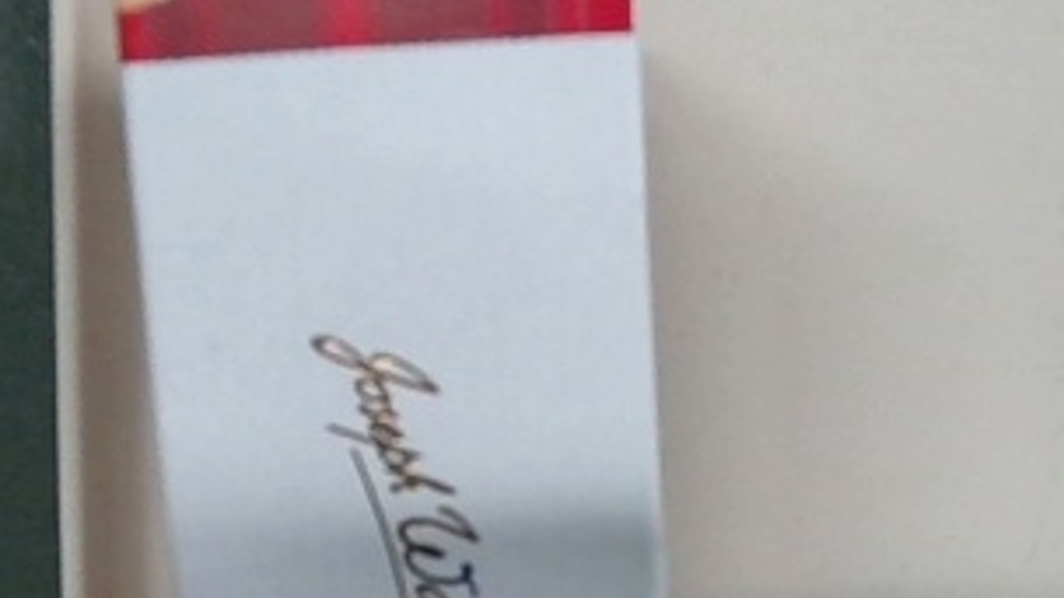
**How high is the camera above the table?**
20.0 cm

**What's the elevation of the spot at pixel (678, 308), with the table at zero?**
0.0 cm

